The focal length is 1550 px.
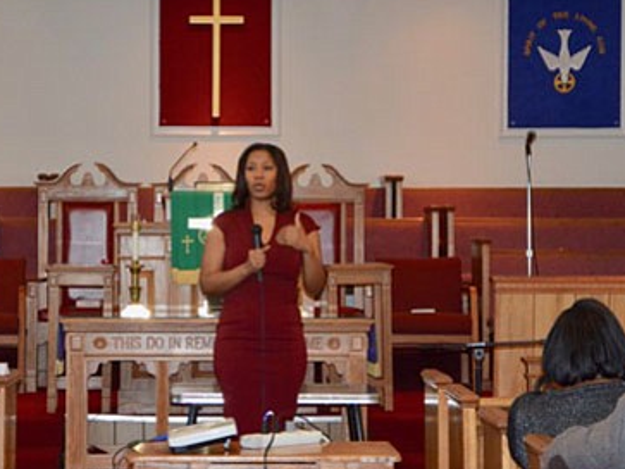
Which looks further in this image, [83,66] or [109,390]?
[83,66]

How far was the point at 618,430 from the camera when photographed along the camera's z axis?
308cm

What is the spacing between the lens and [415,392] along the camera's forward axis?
9.22m

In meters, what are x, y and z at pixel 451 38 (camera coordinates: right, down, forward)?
(1.10, -1.55, 12.35)

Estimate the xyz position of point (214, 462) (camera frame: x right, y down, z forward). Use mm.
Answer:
(-282, 655, 4448)

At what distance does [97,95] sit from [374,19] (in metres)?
2.27

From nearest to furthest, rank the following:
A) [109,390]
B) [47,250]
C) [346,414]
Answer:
[346,414] < [109,390] < [47,250]

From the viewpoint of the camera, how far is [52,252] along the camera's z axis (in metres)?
11.1

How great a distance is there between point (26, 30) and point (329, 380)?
4885mm

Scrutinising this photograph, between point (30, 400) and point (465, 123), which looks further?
point (465, 123)

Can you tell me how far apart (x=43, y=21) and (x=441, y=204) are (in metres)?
3.43

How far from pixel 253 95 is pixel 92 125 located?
130cm

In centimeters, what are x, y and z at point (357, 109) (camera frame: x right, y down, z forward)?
(35, -99, 1231)

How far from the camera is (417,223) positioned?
36.5 feet

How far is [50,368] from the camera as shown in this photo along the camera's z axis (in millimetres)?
7865

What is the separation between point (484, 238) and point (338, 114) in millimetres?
2218

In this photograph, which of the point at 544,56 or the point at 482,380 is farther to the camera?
the point at 544,56

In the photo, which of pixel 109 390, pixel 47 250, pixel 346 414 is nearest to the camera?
pixel 346 414

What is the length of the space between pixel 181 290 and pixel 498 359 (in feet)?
7.88

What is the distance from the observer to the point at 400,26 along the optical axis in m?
12.4

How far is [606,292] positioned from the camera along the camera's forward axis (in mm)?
7205

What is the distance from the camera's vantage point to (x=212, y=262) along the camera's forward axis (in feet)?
17.6

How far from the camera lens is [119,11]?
12.2 m
